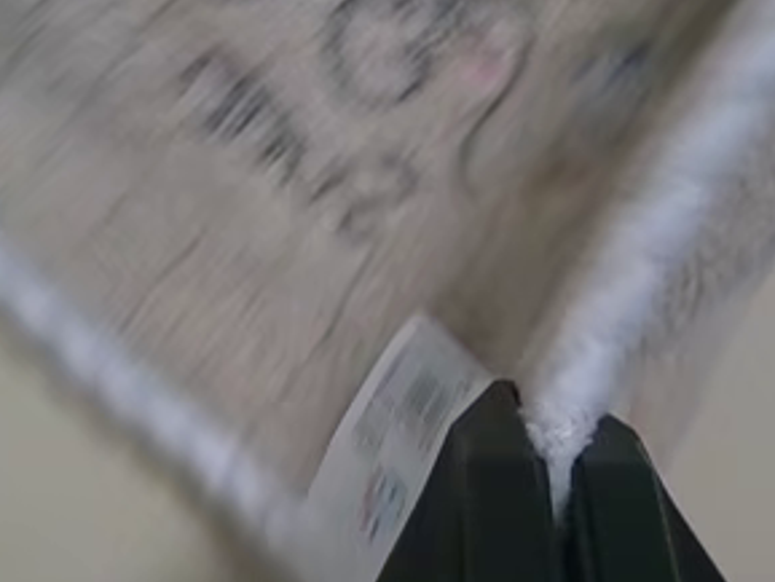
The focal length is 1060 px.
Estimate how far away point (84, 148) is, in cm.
17.5
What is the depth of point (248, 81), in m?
0.172
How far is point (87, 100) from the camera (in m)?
0.174
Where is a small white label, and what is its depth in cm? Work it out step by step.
Location: (392, 433)
Opposite edges: (330, 548), (452, 339)
Size in the image = √((452 - 330)² + (548 - 339)²) = 242 px
Physical size ≈ 3.9 cm
Distance from the camera = focal length · physical size / size in the image = 1060 · 3.9 / 242 = 17.1 cm
